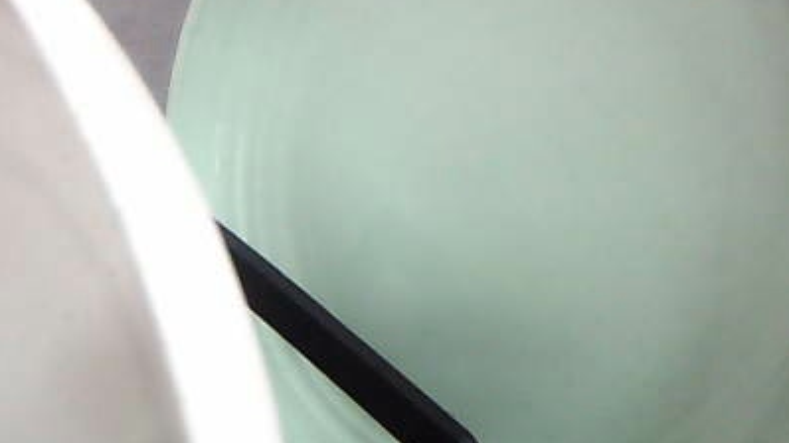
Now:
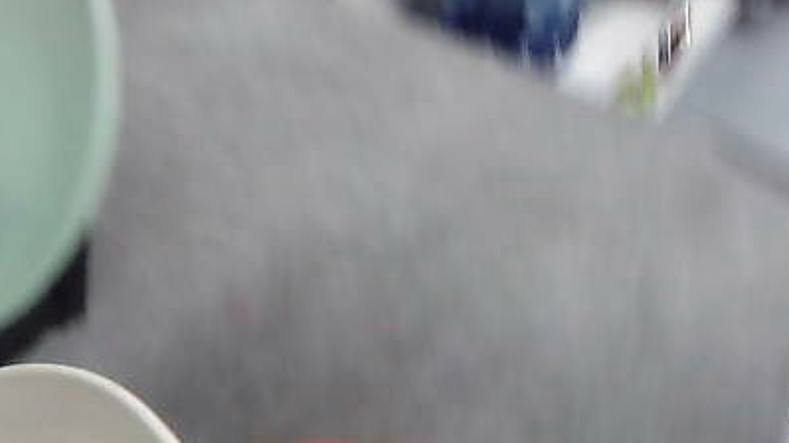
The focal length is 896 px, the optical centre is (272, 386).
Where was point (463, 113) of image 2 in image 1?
out of view
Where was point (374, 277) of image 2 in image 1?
out of view
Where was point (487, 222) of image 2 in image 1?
out of view
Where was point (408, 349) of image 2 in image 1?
out of view
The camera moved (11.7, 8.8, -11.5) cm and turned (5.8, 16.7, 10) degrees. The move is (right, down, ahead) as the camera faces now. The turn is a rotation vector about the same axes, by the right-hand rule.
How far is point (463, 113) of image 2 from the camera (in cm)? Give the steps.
Match in image 1: out of view, so can't triangulate
Estimated depth ≈ 68.2 cm
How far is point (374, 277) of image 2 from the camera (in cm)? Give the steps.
Match in image 1: out of view, so can't triangulate
Estimated depth ≈ 49.2 cm
